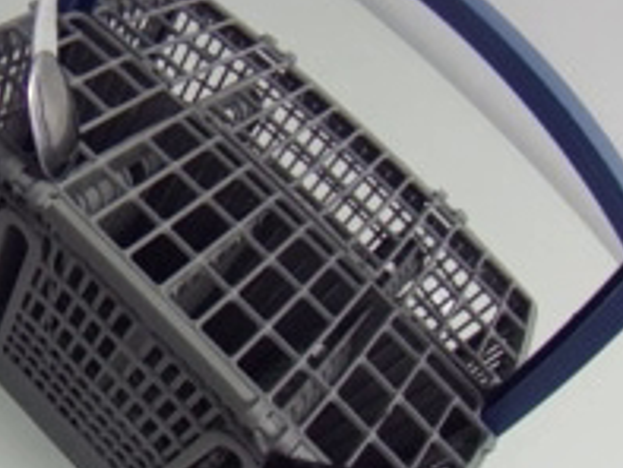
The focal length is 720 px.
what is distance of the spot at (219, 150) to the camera 25.2 centimeters
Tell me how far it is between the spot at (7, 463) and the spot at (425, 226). 19.3 centimeters
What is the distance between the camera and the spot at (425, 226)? 29.1 centimeters
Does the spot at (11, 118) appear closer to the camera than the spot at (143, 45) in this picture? yes
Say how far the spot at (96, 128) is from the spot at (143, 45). 5.6 centimeters
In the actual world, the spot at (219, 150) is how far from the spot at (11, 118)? 7.4 centimeters
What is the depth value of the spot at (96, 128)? 22.5 centimeters
